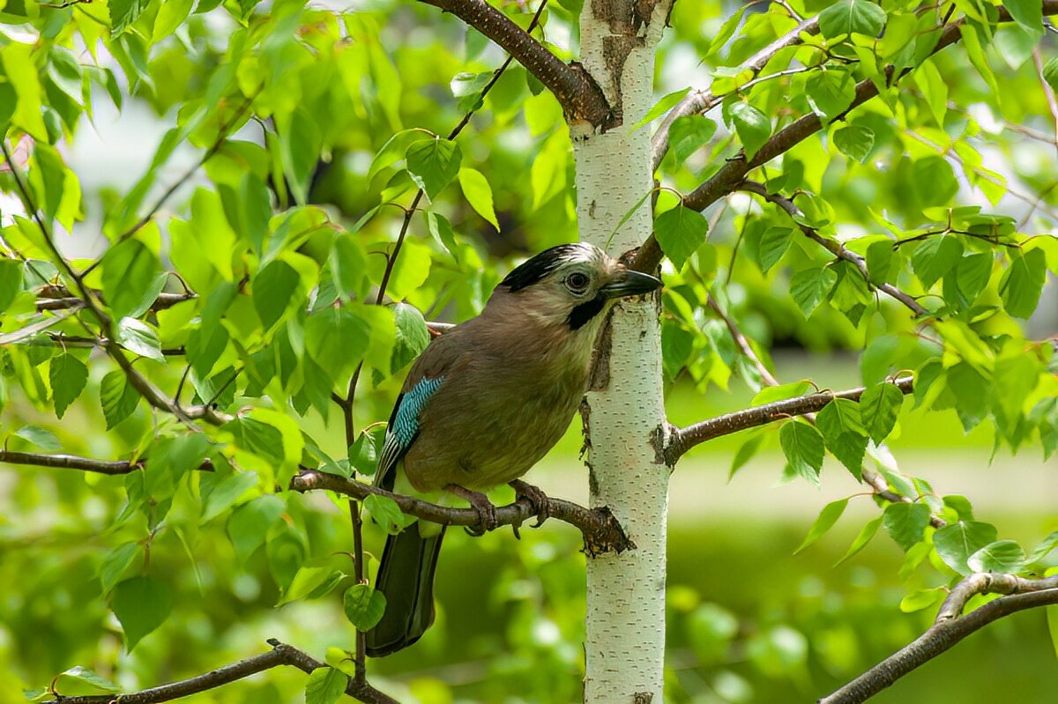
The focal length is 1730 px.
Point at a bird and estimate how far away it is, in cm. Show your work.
Pixel: (488, 411)
Endpoints: (365, 651), (587, 245)
Size in pixels = √((587 - 365)² + (651 - 245)²) = 463 px
Real size ≈ 30.0 cm
Distance from the camera = focal length · real size / size in pixels = 1730 · 30.0 / 463 = 112.1 cm
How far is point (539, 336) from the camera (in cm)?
109.6
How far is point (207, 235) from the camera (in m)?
0.735
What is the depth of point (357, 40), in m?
0.974
